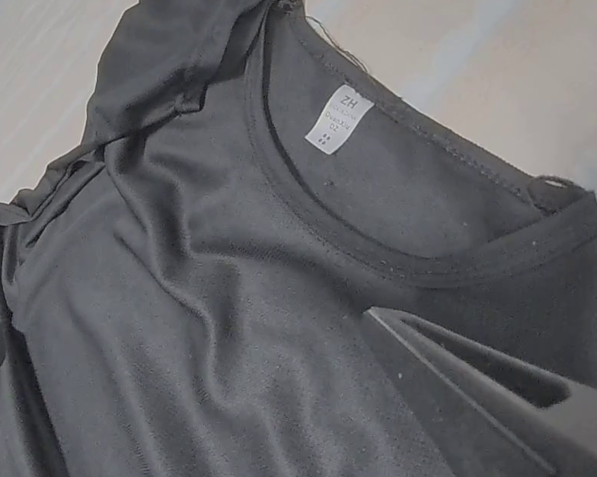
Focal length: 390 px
Looking through the camera, point (49,157) is about 32 cm away.
The estimated distance from point (212,77) to point (49,157) is 21 cm.
Seen from the camera, of point (6,405) and point (172,58) the further one is point (6,405).
The scene depth at point (212,77) is 21 cm.
The z-distance from the camera to point (191,255) is 20 cm.
Of the two, point (94,474) and point (68,305), the farther is point (68,305).
The direct distance between point (68,305) and point (94,474) works out to 11 cm.
